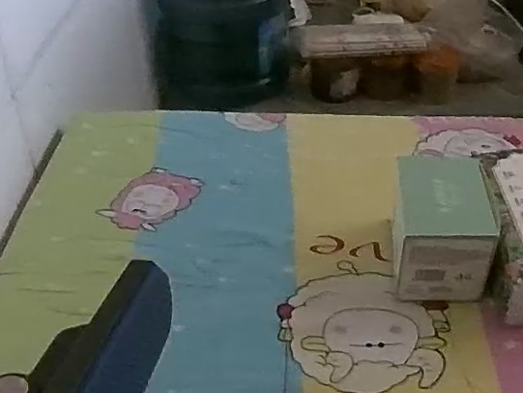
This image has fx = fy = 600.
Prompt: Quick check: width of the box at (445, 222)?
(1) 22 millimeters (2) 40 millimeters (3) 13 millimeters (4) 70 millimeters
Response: 4

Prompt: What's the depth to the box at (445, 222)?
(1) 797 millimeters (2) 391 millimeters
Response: 2

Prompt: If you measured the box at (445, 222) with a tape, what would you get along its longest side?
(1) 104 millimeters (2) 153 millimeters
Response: 1

